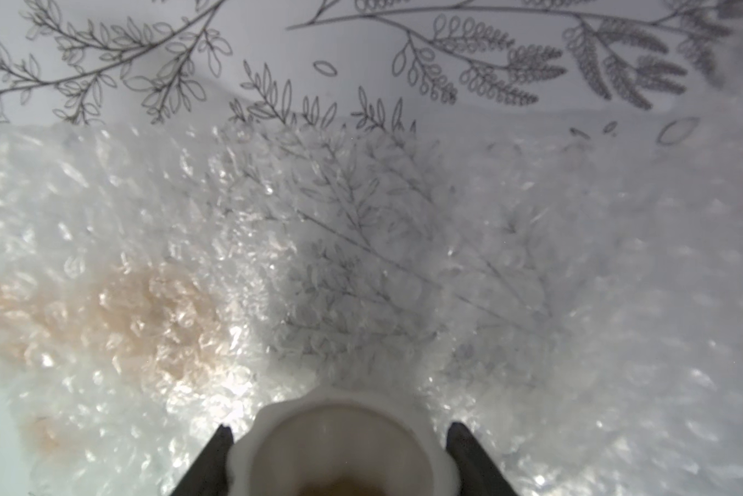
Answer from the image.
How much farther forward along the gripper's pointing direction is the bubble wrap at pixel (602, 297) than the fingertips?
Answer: ~0.019 m.
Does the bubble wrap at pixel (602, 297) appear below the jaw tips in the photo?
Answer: No.
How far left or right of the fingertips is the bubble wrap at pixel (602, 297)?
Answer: Right 0.070 m.
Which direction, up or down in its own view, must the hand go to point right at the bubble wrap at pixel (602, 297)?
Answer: Up.
